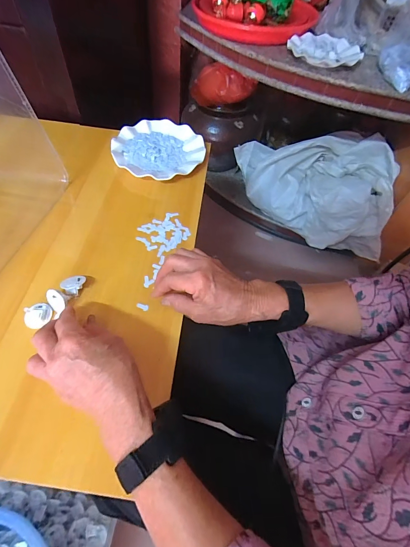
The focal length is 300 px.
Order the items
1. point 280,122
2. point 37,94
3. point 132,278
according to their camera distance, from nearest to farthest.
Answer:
point 132,278, point 37,94, point 280,122

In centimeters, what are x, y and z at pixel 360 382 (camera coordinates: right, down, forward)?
(16.3, 11.0, 33.5)

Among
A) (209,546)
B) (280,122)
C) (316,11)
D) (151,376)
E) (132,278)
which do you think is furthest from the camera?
(280,122)

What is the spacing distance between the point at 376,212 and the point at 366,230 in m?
0.07

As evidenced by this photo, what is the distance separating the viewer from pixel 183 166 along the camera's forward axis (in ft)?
1.83

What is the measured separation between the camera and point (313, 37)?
0.71 m

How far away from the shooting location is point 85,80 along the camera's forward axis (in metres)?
0.99

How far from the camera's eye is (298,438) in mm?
392

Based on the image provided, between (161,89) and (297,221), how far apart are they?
754 mm

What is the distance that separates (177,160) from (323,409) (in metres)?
0.48

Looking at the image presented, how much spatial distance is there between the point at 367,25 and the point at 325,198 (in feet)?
1.52

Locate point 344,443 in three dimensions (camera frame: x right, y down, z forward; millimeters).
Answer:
(136, 162, 320)

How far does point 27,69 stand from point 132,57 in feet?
1.61

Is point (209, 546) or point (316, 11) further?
point (316, 11)

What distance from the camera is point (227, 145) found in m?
1.08

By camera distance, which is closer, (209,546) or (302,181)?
(209,546)

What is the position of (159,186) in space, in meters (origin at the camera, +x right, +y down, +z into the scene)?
(-0.087, -0.169, 0.545)

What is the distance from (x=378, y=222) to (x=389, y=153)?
216 millimetres

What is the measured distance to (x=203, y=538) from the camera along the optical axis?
0.25m

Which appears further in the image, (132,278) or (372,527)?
(132,278)

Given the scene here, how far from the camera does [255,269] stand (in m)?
1.07

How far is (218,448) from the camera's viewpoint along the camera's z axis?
0.46 metres

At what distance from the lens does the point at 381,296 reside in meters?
0.38
